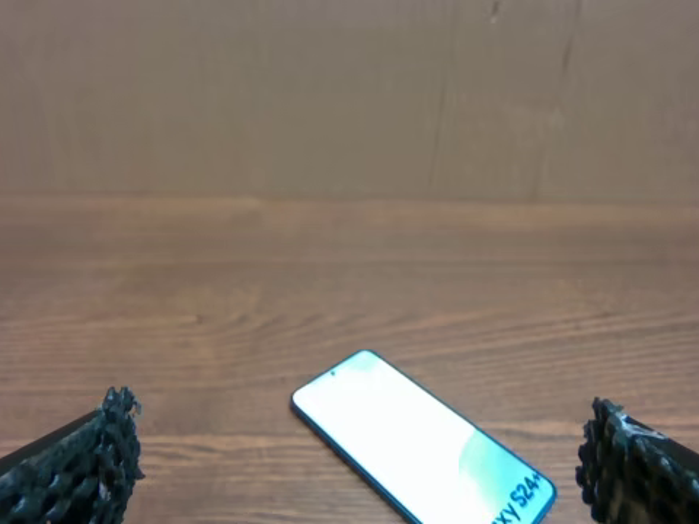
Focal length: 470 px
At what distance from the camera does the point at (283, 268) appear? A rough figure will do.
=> 19 in from the camera.
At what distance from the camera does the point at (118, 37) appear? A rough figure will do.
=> 21 in from the camera.
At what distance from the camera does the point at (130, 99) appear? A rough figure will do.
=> 22 in from the camera.
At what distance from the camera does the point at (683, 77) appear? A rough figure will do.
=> 23 in from the camera.
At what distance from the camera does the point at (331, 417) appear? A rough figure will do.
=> 12 in from the camera.
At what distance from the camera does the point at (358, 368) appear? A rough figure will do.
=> 13 in from the camera.
